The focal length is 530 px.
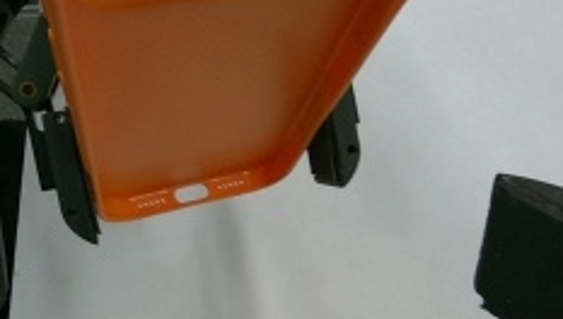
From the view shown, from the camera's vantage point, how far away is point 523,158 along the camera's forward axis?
0.32 m

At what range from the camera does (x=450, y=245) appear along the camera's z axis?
0.28 m

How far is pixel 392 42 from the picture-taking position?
0.37 m

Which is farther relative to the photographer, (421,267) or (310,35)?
(421,267)

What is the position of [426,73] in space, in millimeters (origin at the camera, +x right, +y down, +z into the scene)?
(90, -55, 354)

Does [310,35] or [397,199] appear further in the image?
[397,199]

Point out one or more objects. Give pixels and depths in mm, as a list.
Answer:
- case (216, 56): 126 mm

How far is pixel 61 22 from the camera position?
0.10 meters

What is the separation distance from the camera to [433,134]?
12.66 inches

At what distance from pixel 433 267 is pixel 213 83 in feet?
0.57

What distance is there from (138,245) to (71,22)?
0.16 metres

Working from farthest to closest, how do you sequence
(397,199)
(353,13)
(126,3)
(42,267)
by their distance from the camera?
(397,199), (42,267), (353,13), (126,3)

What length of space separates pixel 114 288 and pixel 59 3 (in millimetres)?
167

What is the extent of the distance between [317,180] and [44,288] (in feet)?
0.44

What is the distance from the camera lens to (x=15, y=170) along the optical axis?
1.188ft

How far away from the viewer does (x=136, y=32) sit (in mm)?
108

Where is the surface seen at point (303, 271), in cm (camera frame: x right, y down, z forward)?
(0.9, 5.3, 25.2)

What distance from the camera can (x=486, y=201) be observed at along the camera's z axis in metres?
0.30
